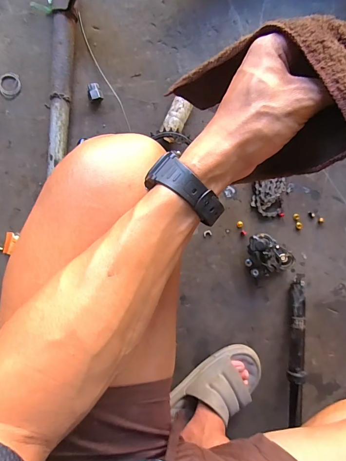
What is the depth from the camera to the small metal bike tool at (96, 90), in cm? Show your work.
Edge pixels: (94, 82), (94, 100)
True size across the line of sight ≈ 3.5 cm
Apparent size = 100 - 82 = 18 px
Focal length ≈ 300 px
Distance from the camera = focal length * true size / apparent size = 300 * 3.5 / 18 = 58.3 cm
